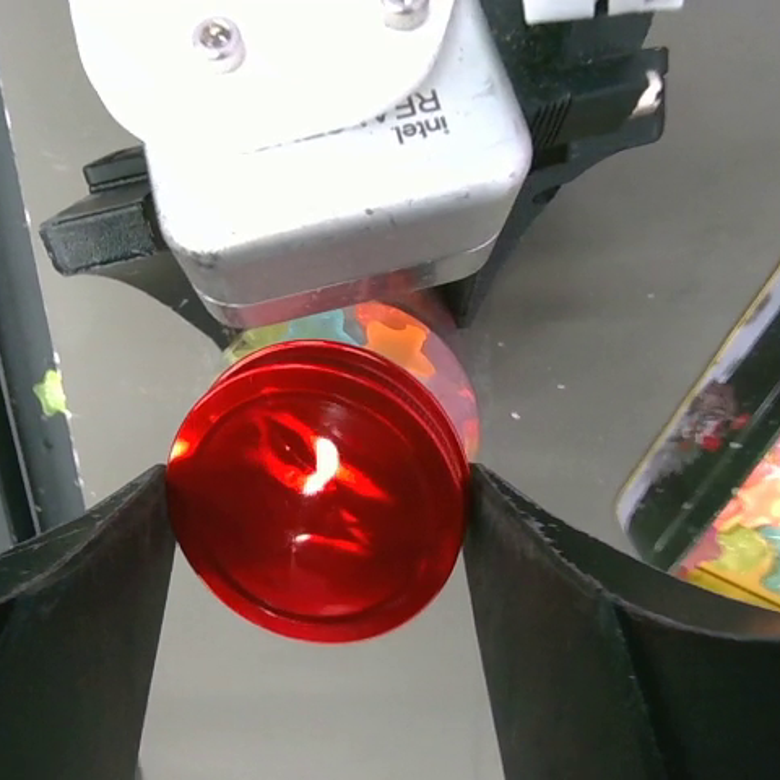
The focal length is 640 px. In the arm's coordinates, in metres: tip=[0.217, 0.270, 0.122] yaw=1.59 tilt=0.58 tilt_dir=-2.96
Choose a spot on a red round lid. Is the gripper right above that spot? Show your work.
Red round lid: at (320, 470)
Where the gripper would land: (320, 481)
Gap right in the picture ≈ 0.001 m
Gap up in the picture ≈ 0.010 m
Picture right, in the arm's axes = (cos(yaw), sin(yaw)) = (cos(1.59), sin(1.59)) = (-0.019, 1.000)
Picture up, in the arm's axes = (-sin(yaw), cos(yaw)) = (-1.000, -0.019)
Move = gap right * picture right + gap up * picture up = 0.001 * (-0.019, 1.000) + 0.010 * (-1.000, -0.019) = (-0.010, 0.001) m
Goal = tip + move = (0.217, 0.270) + (-0.010, 0.001) = (0.207, 0.271) m
Length of the move = sqrt((-0.010)^2 + 0.001^2) = 0.010 m
Lined up (within 0.02 m)? 0.010 < 0.02, so yes
